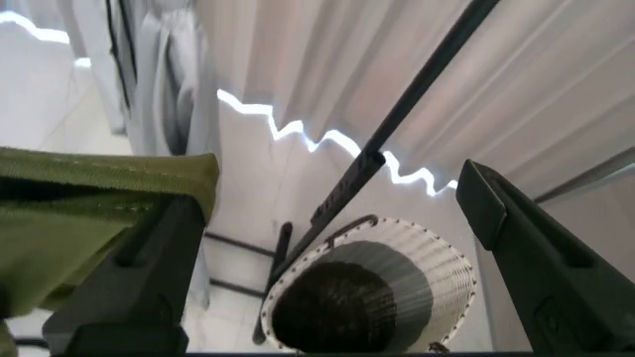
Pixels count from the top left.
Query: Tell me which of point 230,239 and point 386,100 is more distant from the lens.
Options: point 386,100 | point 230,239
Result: point 386,100
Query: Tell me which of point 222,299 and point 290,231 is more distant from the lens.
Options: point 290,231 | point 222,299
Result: point 290,231
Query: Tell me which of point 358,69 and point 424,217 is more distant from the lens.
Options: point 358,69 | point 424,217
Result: point 424,217
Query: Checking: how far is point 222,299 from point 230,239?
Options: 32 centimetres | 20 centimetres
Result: 20 centimetres
